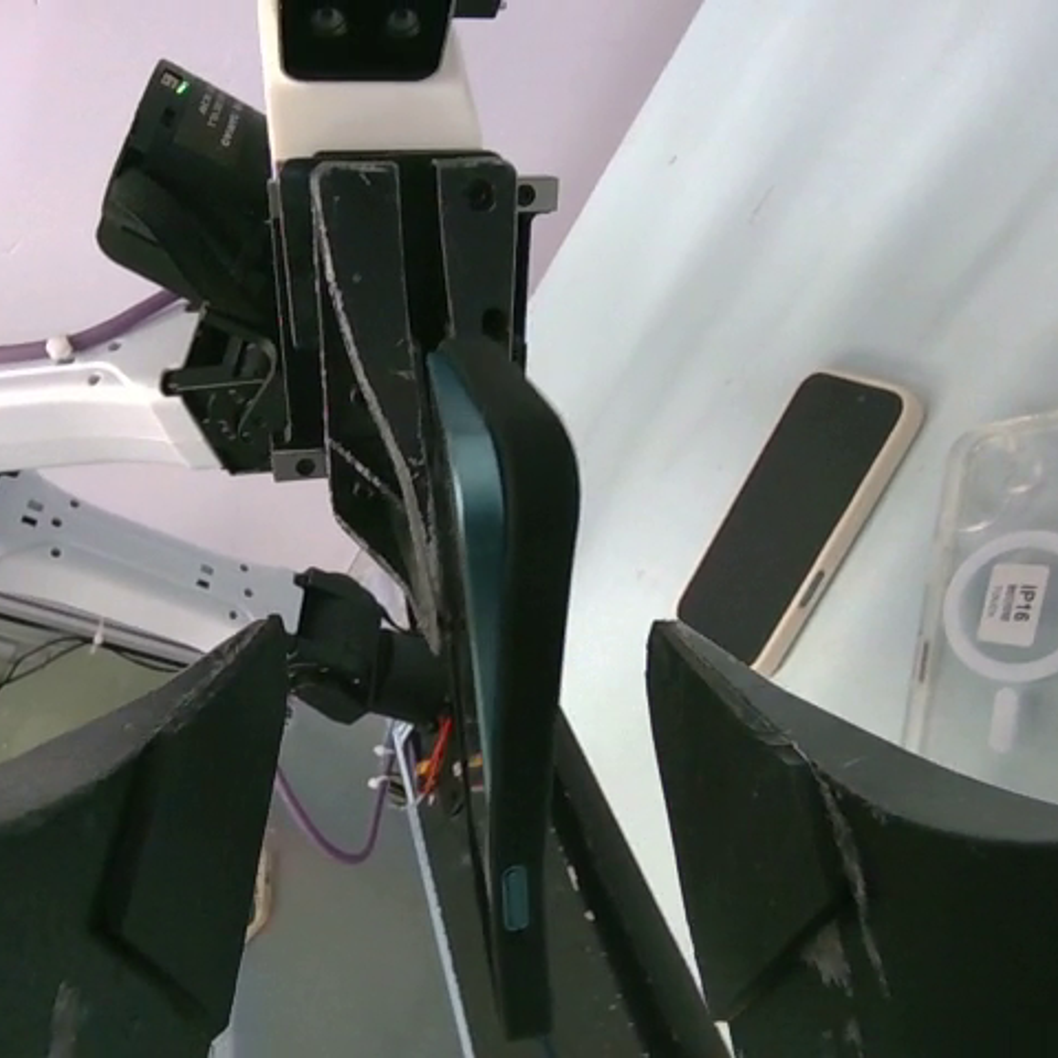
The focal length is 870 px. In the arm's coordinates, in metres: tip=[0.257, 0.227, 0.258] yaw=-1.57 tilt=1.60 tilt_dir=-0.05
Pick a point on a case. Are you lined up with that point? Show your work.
Case: at (1034, 677)
Going straight down, the gripper lands at: (467, 631)
Error right in the image: about 0.004 m
Error up in the image: about 0.072 m, ignoring height (the point only appears below the landing spot because of the viewpoint)
Image right, in the arm's axes = (cos(yaw), sin(yaw)) = (cos(-1.57), sin(-1.57)) = (0.001, -1.000)
Image up, in the arm's axes = (-sin(yaw), cos(yaw)) = (1.000, 0.001)
Move = error right * image right + error up * image up = 0.004 * (0.001, -1.000) + 0.072 * (1.000, 0.001) = (0.072, -0.004) m
Target = tip + move = (0.257, 0.227) + (0.072, -0.004) = (0.329, 0.223) m
Length of the move = sqrt(0.072^2 + (-0.004)^2) = 0.072 m
Lined up (within 0.02 m)? 0.072 >= 0.02, so no
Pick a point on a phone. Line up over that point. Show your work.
Phone: at (834, 450)
Going straight down, the gripper lands at: (467, 631)
Error right in the image: about -0.027 m, ignoring height (the point only appears right of the landing spot because of the viewpoint)
Error up in the image: about 0.211 m
Image right, in the arm's axes = (cos(yaw), sin(yaw)) = (cos(-1.57), sin(-1.57)) = (0.001, -1.000)
Image up, in the arm's axes = (-sin(yaw), cos(yaw)) = (1.000, 0.001)
Move = error right * image right + error up * image up = -0.027 * (0.001, -1.000) + 0.211 * (1.000, 0.001) = (0.211, 0.027) m
Target = tip + move = (0.257, 0.227) + (0.211, 0.027) = (0.468, 0.254) m
Length of the move = sqrt(0.211^2 + 0.027^2) = 0.213 m
Lined up before the move (within 0.02 m)? 0.213 >= 0.02, so no
